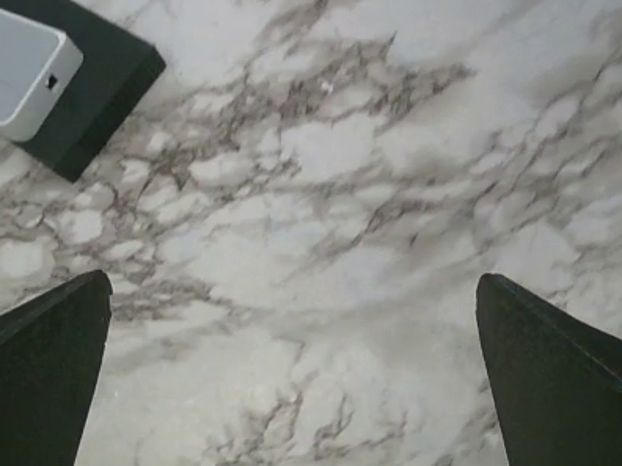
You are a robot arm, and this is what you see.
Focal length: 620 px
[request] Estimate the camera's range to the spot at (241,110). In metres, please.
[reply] In this image, the depth of the spot at (241,110) is roughly 0.387 m.
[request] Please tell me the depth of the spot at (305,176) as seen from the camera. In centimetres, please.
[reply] The distance between the lens and the spot at (305,176) is 36.7 cm.
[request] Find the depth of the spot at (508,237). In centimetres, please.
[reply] The camera sees the spot at (508,237) at a depth of 33.7 cm.
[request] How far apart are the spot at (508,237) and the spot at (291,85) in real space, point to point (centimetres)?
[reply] The spot at (508,237) and the spot at (291,85) sit about 16.2 cm from each other.
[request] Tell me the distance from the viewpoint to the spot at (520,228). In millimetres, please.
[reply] The distance from the camera to the spot at (520,228) is 338 mm.
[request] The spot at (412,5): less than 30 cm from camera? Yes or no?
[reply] no
